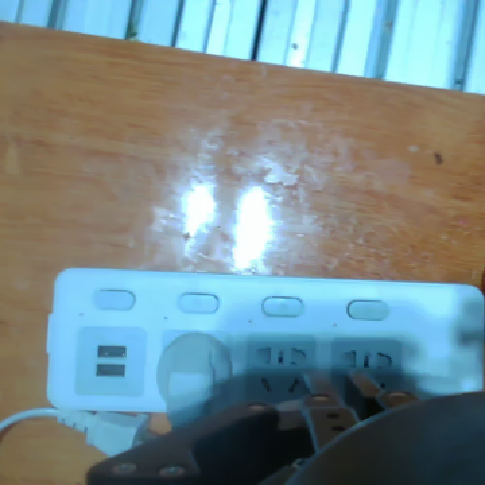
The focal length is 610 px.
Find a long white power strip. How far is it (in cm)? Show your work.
Location: (399, 329)
Edge pixels: (49, 337), (482, 354)
Apparent size = sqrt((482 - 49)**2 + (354 - 337)**2) = 433 px
Actual size ~ 22.5 cm
Distance = focal length * actual size / apparent size = 610 * 22.5 / 433 = 31.7 cm
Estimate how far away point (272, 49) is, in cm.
36.3
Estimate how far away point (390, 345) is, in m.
0.32
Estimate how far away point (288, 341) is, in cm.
31.3
